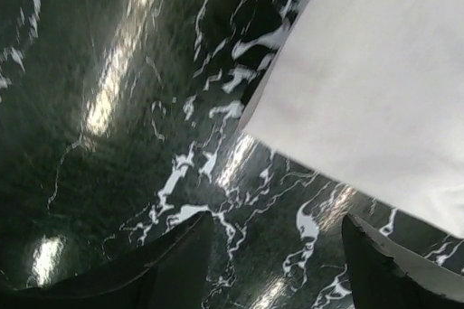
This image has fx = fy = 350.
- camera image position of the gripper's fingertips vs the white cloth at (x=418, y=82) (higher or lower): Lower
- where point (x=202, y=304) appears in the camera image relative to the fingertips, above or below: Below
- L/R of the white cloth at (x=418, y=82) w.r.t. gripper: Right
